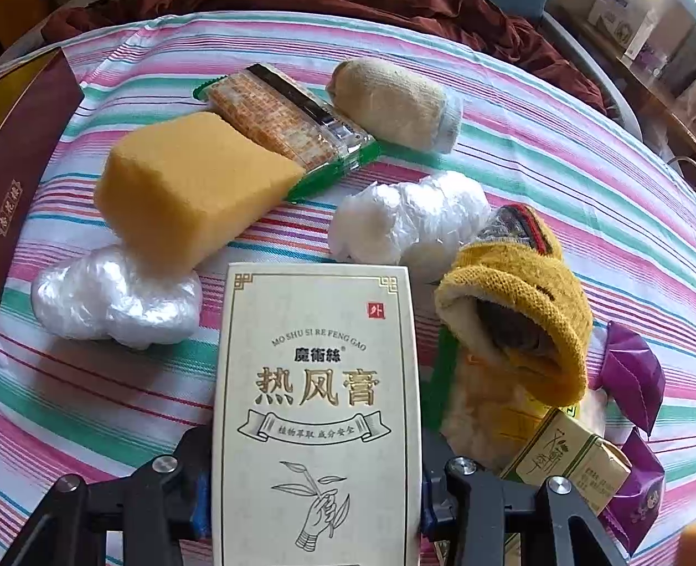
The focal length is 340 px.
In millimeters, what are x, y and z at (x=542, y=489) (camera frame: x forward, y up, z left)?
(67, -52, -54)

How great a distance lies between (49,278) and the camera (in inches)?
3.37

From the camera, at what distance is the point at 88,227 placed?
0.446ft

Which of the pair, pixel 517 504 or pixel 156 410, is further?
pixel 156 410

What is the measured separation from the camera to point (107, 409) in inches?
4.08

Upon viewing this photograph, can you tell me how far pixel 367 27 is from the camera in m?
0.263

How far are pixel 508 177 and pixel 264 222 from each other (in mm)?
156

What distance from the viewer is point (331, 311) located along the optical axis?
0.089m

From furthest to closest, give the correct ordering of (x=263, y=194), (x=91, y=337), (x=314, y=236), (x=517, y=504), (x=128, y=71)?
(x=128, y=71) > (x=314, y=236) > (x=263, y=194) > (x=91, y=337) > (x=517, y=504)

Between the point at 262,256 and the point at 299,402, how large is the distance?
8.3 cm

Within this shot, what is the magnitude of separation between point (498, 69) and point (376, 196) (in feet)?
0.905

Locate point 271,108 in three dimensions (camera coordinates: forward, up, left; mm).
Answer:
(164, 95, 39)

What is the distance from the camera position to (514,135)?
221mm

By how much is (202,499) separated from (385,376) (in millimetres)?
56

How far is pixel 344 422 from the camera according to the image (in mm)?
77

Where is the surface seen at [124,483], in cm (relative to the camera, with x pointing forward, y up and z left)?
(6.2, -5.1, 5.6)

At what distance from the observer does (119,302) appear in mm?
92

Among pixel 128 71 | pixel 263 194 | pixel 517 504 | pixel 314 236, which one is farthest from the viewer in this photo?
pixel 128 71

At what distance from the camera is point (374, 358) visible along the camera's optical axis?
85mm

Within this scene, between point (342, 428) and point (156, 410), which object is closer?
point (342, 428)

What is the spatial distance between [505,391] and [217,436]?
96 mm
